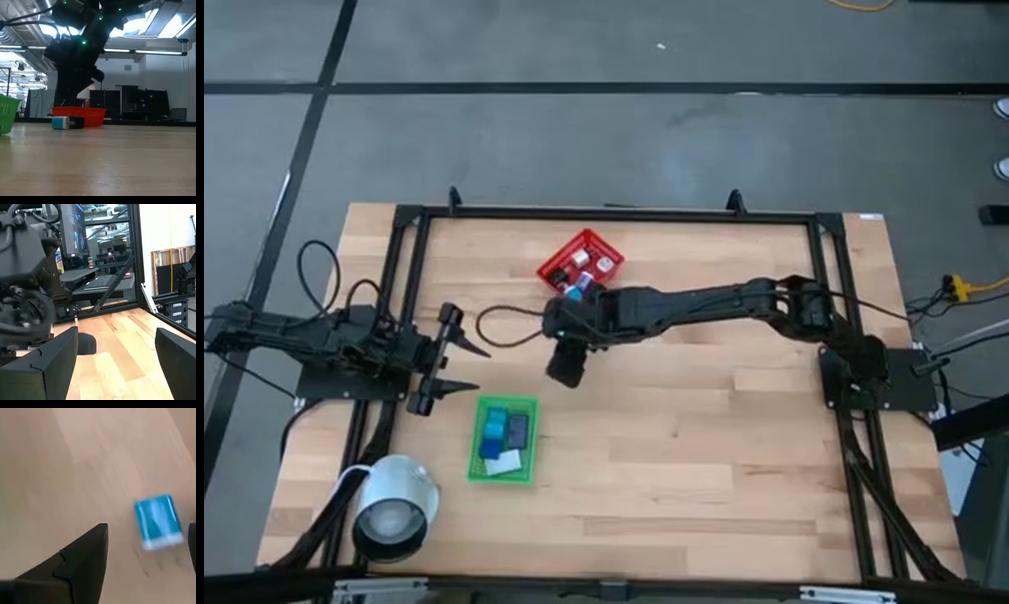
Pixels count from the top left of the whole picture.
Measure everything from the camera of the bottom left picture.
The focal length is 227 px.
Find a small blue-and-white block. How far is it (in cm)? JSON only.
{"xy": [157, 522], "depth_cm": 15.2}
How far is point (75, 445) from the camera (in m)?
0.190
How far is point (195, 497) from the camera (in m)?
0.185
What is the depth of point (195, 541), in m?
0.097
